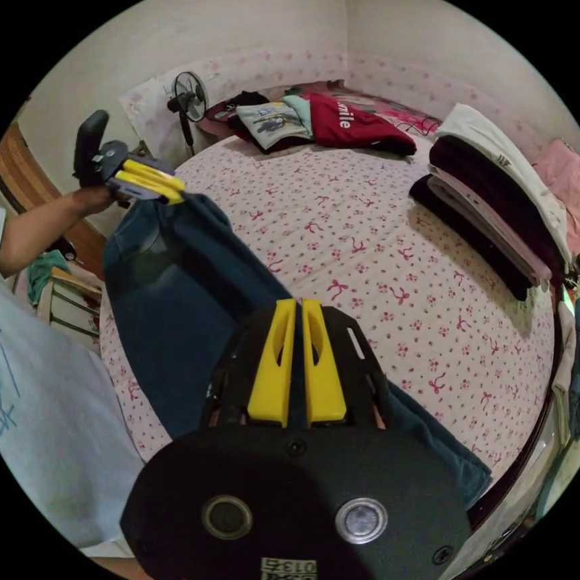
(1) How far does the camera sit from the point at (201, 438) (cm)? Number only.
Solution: 4
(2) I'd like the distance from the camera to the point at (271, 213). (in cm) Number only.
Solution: 37
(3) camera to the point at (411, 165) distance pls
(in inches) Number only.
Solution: 17
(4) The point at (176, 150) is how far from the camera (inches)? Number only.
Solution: 48
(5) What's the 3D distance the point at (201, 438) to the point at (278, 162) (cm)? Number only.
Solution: 59
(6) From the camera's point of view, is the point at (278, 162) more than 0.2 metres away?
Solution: Yes.
